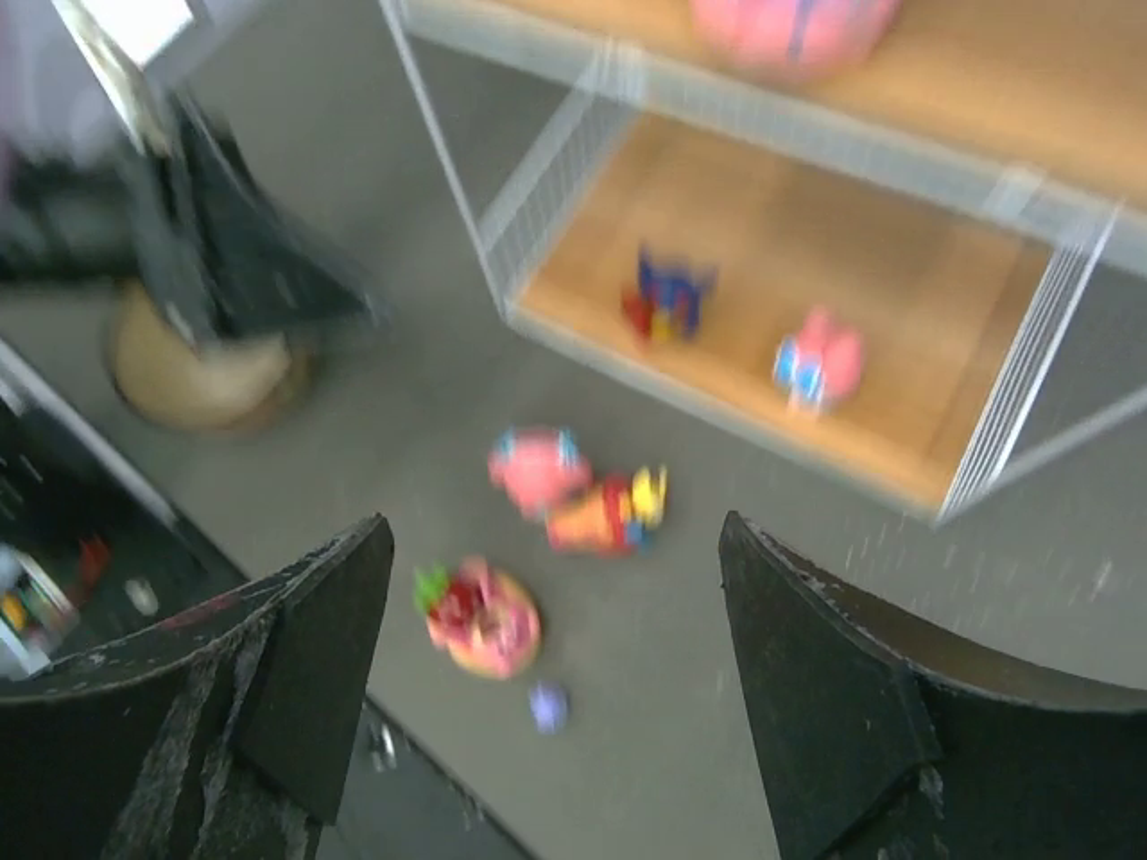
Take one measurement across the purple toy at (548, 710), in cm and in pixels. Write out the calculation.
Physical span ≈ 2.8 cm
Endpoints: (548, 685), (548, 733)
Span in the image = 733 - 685 = 48 px
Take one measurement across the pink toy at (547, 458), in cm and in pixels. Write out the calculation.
Physical span ≈ 4.6 cm
Endpoints: (506, 489), (573, 440)
Span in the image = √((573 - 506)² + (489 - 440)²) = 83 px
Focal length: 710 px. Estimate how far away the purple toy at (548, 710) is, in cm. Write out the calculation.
Distance = focal length × physical span / span in the image = 710 × 2.8 / 48 = 41.4 cm
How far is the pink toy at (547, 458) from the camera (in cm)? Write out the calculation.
Distance = focal length × physical span / span in the image = 710 × 4.6 / 83 = 39.3 cm
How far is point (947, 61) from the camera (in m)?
0.205
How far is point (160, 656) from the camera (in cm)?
7.6
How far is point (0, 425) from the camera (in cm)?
36.8
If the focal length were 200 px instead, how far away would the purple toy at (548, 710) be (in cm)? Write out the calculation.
Distance = focal length × physical span / span in the image = 200 × 2.8 / 48 = 11.7 cm
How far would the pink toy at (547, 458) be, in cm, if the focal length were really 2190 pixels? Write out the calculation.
Distance = focal length × physical span / span in the image = 2190 × 4.6 / 83 = 121.4 cm
